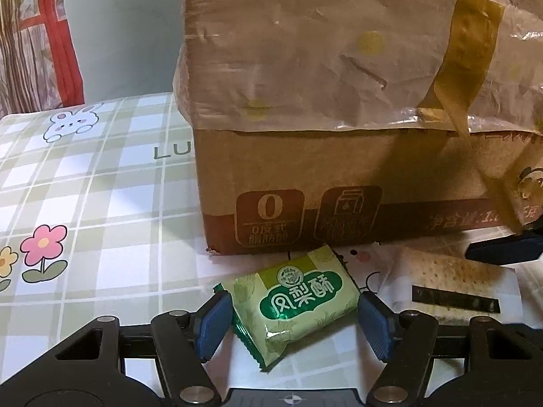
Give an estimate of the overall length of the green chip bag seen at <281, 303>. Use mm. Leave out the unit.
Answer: 67
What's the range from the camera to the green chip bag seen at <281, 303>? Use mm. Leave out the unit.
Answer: 159
